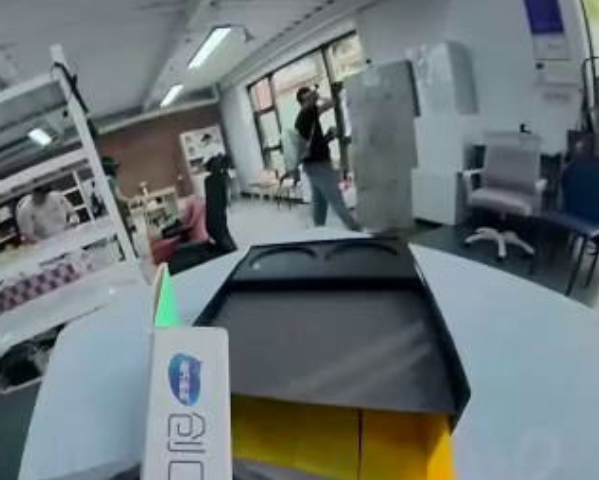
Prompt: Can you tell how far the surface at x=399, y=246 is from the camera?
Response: 36.4cm

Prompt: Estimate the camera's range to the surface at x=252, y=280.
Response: 30.8cm

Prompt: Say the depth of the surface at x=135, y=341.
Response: 34.0cm

